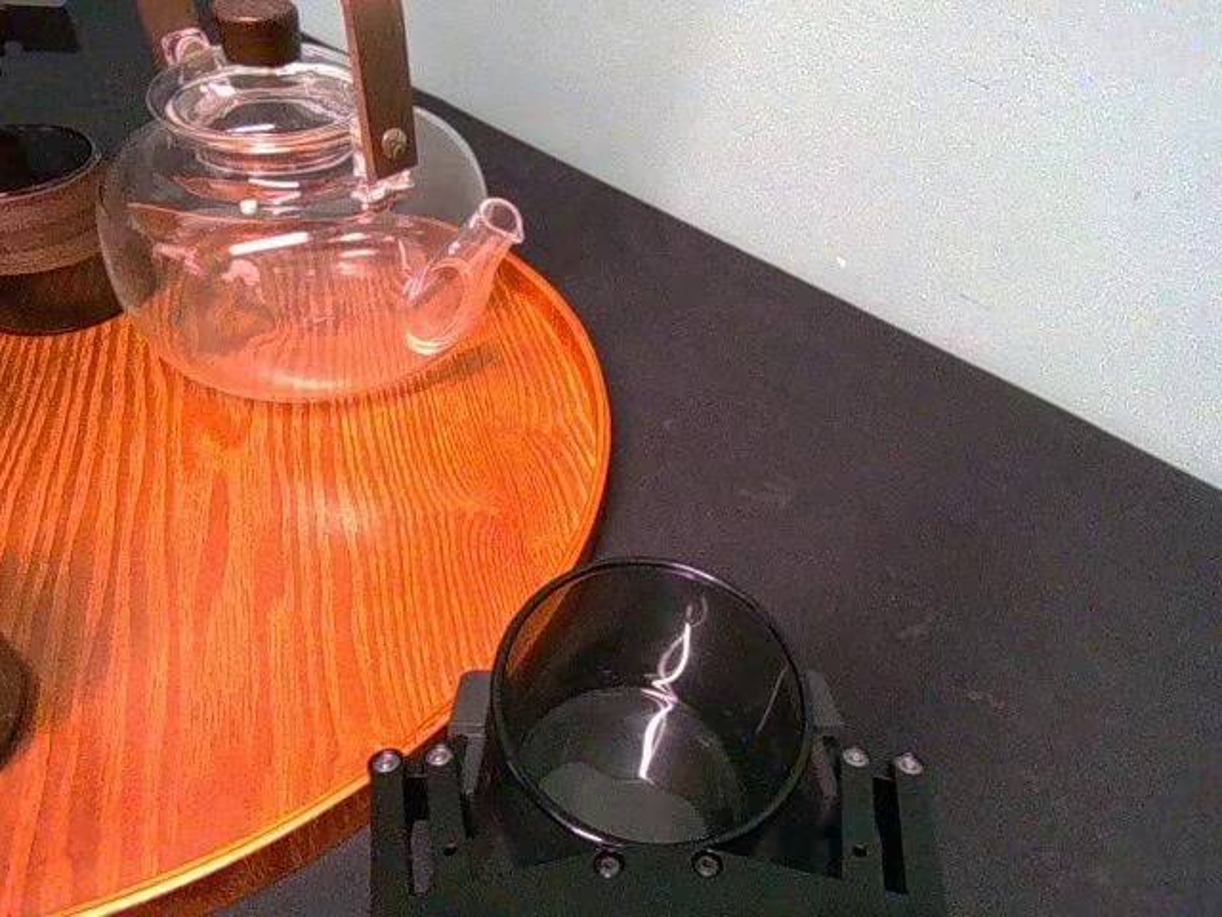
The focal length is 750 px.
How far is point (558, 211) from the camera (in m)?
0.425
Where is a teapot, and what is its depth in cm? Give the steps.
Location: (291, 258)
Endpoints: (310, 44), (310, 400)
Size in pixels = 400 - 44 = 356 px
True size ≈ 12.5 cm
Depth = focal length × true size / size in pixels = 750 × 12.5 / 356 = 26.3 cm
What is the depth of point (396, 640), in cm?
21.9
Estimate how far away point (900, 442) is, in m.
0.302
